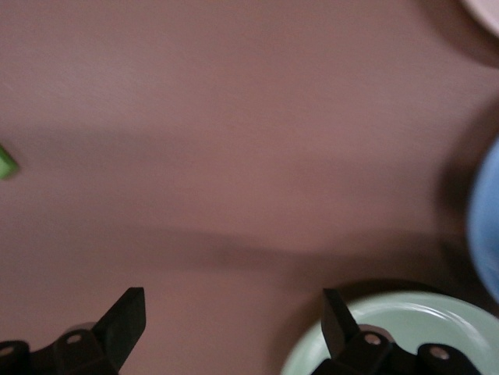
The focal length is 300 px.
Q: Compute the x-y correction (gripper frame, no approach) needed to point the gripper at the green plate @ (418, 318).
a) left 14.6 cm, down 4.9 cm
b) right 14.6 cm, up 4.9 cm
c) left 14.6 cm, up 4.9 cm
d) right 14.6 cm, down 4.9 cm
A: d)
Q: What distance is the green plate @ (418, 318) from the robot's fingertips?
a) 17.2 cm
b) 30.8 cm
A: a)
